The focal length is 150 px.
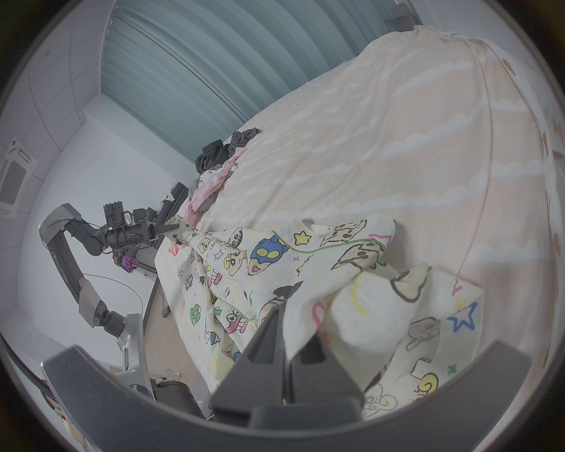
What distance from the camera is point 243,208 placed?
356 mm

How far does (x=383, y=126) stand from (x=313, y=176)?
0.421ft

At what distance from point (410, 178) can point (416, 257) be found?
0.259 feet

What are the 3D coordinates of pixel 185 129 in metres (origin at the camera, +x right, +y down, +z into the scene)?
(-1.408, -1.410, 1.760)

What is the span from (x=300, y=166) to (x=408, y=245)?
22.7 cm

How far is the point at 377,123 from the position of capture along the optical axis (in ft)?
0.546

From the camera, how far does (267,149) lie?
0.459 meters

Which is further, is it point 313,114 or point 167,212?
point 167,212

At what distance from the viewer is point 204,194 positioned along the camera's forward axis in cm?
52.1

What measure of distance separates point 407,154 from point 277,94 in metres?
1.533

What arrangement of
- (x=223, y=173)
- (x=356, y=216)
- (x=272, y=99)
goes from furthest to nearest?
(x=272, y=99) > (x=223, y=173) > (x=356, y=216)

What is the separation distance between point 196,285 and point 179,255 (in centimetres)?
33.0

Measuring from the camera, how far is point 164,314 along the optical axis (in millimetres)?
1467

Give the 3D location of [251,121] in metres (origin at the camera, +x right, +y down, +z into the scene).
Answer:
(-0.241, -0.826, 1.051)

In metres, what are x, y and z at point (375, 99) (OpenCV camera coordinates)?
(0.153, -0.207, 0.177)

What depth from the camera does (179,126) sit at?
1.709m

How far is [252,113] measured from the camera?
138.3cm

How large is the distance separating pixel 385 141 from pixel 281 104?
35.61 inches

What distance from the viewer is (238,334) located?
163mm

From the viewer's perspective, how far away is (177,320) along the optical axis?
1.062 ft

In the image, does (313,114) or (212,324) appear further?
(313,114)

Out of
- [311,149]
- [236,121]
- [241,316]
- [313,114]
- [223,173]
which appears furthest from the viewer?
[236,121]

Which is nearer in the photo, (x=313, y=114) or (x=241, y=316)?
(x=241, y=316)
